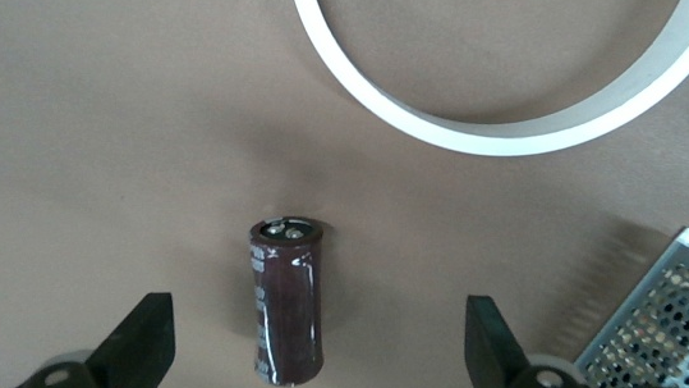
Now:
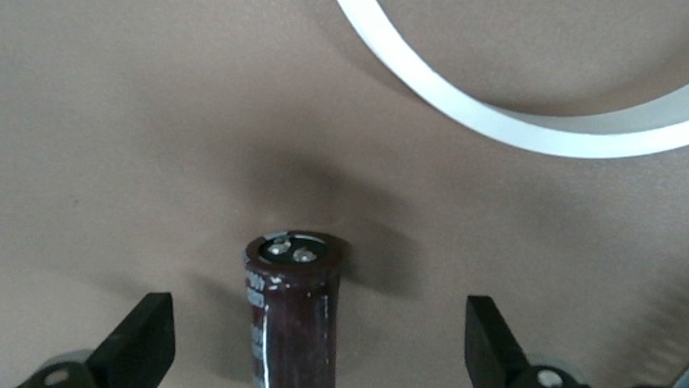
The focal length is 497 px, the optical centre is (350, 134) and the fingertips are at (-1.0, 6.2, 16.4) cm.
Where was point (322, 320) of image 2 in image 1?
[308, 282]
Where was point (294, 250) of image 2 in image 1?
[286, 230]
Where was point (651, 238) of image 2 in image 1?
[570, 218]
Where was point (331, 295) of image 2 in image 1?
[315, 263]
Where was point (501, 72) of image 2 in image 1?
[443, 91]
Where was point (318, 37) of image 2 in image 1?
[301, 68]
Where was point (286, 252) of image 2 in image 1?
[281, 232]
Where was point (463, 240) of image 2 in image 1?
[420, 221]
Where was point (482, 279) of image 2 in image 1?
[437, 253]
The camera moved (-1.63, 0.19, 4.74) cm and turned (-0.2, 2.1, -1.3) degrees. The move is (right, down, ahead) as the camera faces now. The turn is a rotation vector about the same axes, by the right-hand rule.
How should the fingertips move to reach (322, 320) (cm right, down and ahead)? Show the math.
Match in image 1: (308, 282)
Lens distortion: small
With the camera's turn undone = (308, 282) rotated by (0.2, -2.1, 1.3) degrees = (286, 279)
Parallax in y = 279 - 320 = -41 px
Pixels from centre = 279 - 134 = 145 px
Depth = (focal length × move down - pixels from centre × move ahead) / parallax = (497 × 0.19 - 145 × 4.74) / (-41) = (94.43 - 687.3) / (-41) = -592.87 / (-41) = 14.5 cm
Right of the camera = (x - centre x) × depth / focal length = (322 - 350) × 14.5 / 497 = -0.8 cm
Down from the camera = (y - centre y) × depth / focal length = (320 - 134) × 14.5 / 497 = 5.4 cm
From the fingertips = (right, down, depth) - fingertips = (-0.8, 5.4, 14.5) - (-1.0, 6.2, 16.4) = (0.2, -0.8, -1.9) cm
Would closing now pinch that exact spot? yes
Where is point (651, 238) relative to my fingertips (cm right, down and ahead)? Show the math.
Match in image 1: (570, 218)
Lens distortion: small
With the camera's turn undone = (570, 218) rotated by (0.2, -2.1, 1.3) degrees = (547, 220)
Parallax in x = 547 - 651 = -104 px
Pixels from centre = 547 - 350 = 197 px
Depth = (focal length × move right - pixels from centre × move ahead) / parallax = (497 × (-1.63) - 197 × 4.74) / (-104) = (-810.11 - 933.78) / (-104) = -1743.89 / (-104) = 16.8 cm
Right of the camera = (x - centre x) × depth / focal length = (651 - 350) × 16.8 / 497 = 10.2 cm
Down from the camera = (y - centre y) × depth / focal length = (238 - 134) × 16.8 / 497 = 3.5 cm
From the fingertips = (right, down, depth) - fingertips = (10.2, 3.5, 16.8) - (-1.0, 6.2, 16.4) = (11.2, -2.7, 0.4) cm
Would closing now pinch that exact spot? no
